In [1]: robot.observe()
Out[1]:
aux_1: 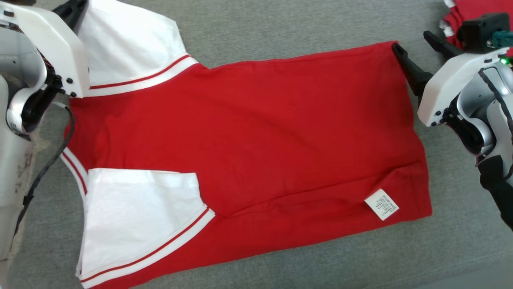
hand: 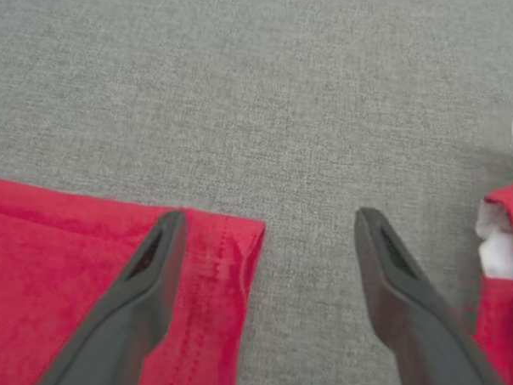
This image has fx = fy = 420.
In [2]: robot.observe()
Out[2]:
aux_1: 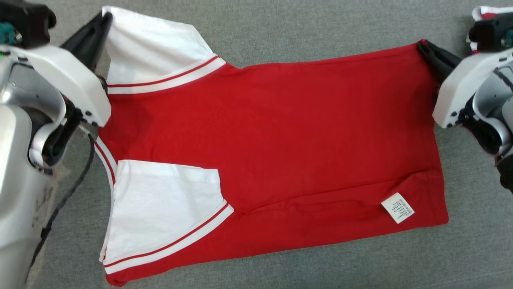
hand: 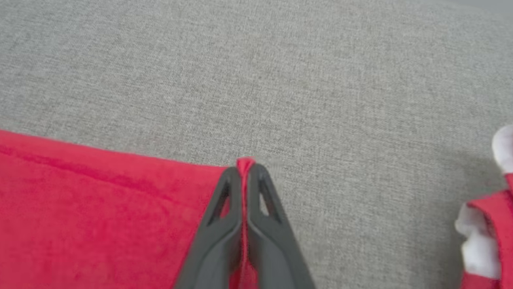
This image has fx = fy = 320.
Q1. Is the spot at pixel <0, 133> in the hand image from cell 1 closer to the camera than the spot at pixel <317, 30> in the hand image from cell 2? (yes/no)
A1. yes

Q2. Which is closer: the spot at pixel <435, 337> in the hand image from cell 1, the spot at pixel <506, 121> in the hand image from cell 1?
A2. the spot at pixel <435, 337> in the hand image from cell 1

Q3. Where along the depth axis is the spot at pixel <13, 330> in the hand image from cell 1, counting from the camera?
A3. roughly 12.1 cm

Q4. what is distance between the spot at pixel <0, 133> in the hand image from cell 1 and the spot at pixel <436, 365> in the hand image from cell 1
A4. roughly 15.7 cm

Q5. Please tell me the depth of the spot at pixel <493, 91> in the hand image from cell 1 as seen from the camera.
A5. roughly 18.1 cm

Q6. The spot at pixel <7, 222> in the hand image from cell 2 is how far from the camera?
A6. roughly 11.7 cm

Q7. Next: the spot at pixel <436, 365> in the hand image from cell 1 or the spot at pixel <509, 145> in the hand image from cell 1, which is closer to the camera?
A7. the spot at pixel <436, 365> in the hand image from cell 1

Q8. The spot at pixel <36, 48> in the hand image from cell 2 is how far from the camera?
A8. roughly 16.7 cm

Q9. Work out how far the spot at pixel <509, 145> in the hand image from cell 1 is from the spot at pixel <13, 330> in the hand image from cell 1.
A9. roughly 18.6 cm

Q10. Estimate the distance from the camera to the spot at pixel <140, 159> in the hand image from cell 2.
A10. roughly 13.4 cm

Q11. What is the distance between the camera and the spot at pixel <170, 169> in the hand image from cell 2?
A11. roughly 13.4 cm

